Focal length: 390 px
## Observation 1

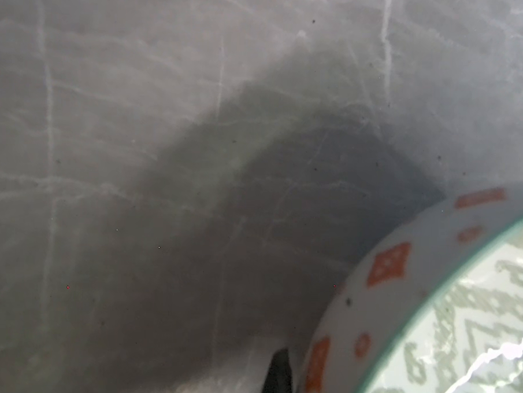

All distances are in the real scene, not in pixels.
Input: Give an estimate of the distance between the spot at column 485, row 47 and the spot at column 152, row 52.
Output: Somewhere around 10.9 cm.
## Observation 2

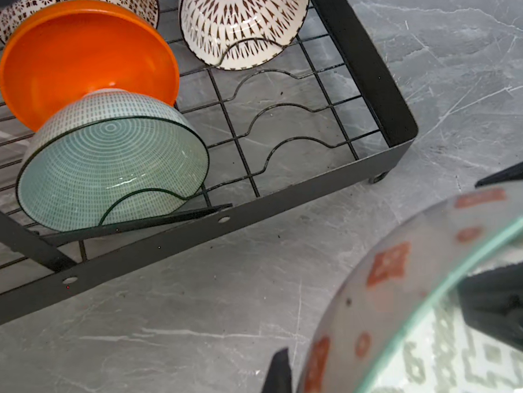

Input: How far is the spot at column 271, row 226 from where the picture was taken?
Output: It's roughly 32.9 cm from the lens.
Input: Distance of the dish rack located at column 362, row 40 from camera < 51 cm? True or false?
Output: true
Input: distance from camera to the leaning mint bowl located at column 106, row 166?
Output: Looks like 29.0 cm.
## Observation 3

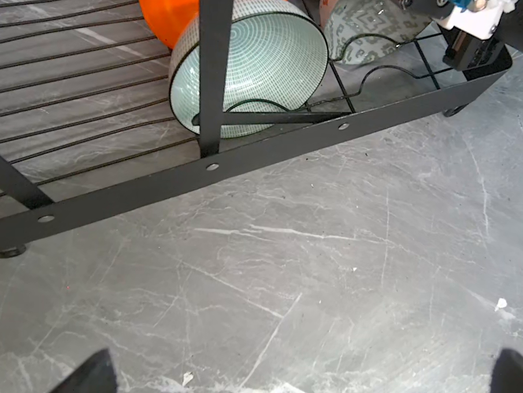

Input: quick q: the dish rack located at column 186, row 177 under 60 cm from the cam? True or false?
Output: true
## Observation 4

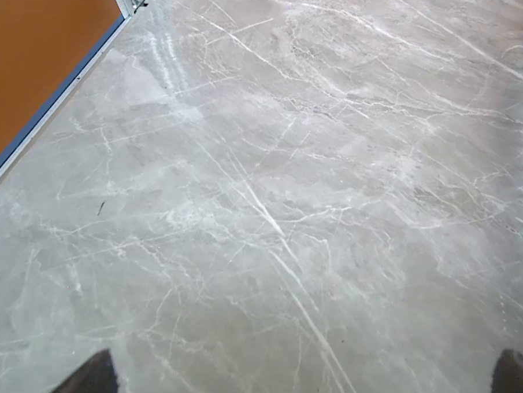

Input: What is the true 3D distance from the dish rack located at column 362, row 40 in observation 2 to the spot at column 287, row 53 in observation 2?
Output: Straight line: 9.1 cm.
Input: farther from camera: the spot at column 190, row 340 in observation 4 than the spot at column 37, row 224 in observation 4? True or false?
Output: false
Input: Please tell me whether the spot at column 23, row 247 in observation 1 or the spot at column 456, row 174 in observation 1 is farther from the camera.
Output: The spot at column 456, row 174 in observation 1 is deeper.
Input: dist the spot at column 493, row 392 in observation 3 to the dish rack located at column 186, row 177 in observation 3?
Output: It's about 21.0 cm.
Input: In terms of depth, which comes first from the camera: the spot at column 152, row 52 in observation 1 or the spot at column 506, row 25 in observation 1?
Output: That's the spot at column 152, row 52 in observation 1.
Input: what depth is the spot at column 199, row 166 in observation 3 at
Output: It's about 25.4 cm away.
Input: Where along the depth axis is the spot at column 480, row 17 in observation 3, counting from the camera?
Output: Roughly 20.0 cm from the viewpoint.
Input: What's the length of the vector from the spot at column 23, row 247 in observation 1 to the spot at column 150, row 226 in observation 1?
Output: That's roughly 2.9 cm.
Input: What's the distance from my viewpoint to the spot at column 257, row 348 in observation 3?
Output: Somewhere near 28.6 cm.
